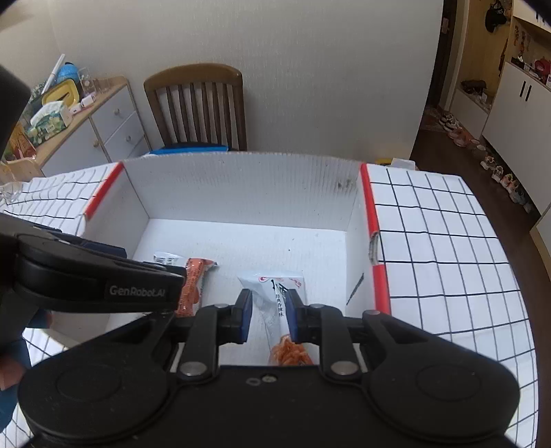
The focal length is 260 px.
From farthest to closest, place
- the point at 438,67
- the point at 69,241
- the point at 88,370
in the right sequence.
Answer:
the point at 438,67 → the point at 69,241 → the point at 88,370

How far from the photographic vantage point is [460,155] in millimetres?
1676

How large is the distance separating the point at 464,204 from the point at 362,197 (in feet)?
0.88

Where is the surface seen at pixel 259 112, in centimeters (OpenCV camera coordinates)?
(-4.4, -50.8, 98.2)

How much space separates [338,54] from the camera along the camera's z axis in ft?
2.48

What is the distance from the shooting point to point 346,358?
2.39 inches

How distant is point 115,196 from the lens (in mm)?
258

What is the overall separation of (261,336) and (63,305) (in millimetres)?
195

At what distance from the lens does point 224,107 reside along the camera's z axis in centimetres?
88.2

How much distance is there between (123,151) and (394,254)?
1.02 m

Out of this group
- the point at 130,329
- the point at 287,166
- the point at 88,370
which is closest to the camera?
the point at 88,370

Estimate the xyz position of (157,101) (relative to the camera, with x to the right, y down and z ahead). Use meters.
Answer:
(-0.476, -0.561, 0.900)

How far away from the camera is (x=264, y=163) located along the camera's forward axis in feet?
0.83

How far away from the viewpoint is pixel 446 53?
165.3 centimetres

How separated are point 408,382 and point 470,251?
0.34 m

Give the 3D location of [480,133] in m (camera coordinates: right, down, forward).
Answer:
(1.923, -0.925, 1.616)

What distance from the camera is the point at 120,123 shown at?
83.5cm

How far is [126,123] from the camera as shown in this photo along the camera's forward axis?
2.876ft

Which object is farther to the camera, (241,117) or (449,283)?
(241,117)

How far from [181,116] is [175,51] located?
0.29 metres

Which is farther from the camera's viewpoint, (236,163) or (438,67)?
(438,67)

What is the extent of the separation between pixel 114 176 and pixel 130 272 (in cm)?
21.5

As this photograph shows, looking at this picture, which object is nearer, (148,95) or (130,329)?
(130,329)
